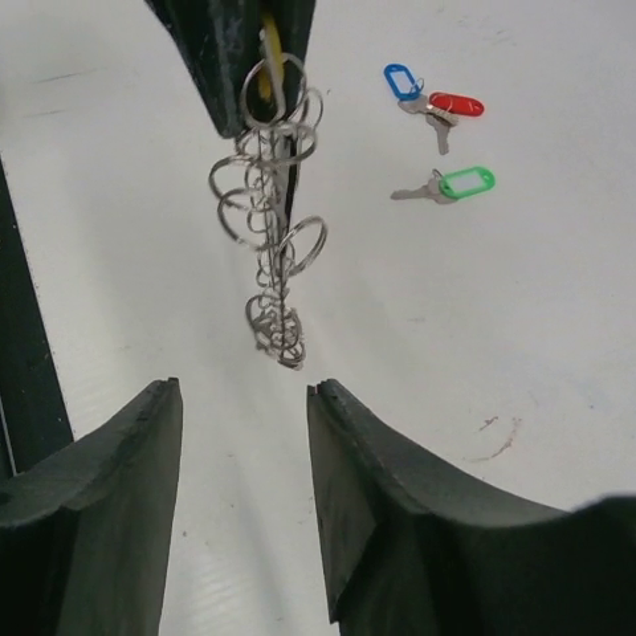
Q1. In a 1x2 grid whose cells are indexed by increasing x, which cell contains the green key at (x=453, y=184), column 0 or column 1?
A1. Column 1

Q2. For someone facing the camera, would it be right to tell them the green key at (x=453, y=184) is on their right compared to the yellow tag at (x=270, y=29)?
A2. No

